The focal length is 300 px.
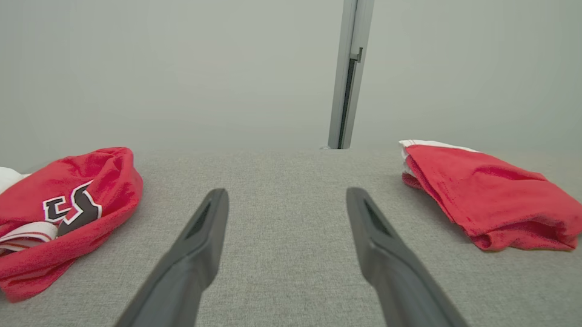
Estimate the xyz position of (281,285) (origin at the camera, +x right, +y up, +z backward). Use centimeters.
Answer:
(-0.7, -9.7, -23.1)

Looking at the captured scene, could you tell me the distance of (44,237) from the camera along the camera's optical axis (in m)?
0.225

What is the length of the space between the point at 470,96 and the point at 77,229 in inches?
34.52

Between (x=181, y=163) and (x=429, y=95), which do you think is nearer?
(x=181, y=163)

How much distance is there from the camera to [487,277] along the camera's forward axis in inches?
9.61

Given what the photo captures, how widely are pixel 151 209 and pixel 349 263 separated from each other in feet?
0.696

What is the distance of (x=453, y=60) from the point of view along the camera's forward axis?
2.409 ft

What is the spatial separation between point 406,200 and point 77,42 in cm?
76.7

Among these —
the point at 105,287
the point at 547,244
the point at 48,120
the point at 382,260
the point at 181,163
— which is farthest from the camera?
the point at 48,120

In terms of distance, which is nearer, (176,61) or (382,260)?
(382,260)

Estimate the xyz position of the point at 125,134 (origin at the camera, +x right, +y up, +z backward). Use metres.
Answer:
(-0.432, 0.075, -0.775)

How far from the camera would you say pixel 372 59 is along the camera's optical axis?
2.385 ft

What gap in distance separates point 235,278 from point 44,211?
0.173 metres

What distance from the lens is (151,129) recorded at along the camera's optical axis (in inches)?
30.43

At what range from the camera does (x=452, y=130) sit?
820 mm

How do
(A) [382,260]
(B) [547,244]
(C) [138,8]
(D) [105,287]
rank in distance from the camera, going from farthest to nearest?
(C) [138,8] → (B) [547,244] → (D) [105,287] → (A) [382,260]

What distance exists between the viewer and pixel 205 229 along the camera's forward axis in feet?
0.272

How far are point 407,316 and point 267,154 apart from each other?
0.400m

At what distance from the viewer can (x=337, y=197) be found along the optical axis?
0.344m

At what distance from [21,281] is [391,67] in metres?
0.764

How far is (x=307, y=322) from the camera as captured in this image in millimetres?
205

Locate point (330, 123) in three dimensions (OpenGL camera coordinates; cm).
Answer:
(10.5, 10.9, -80.8)

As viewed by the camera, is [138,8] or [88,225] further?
[138,8]
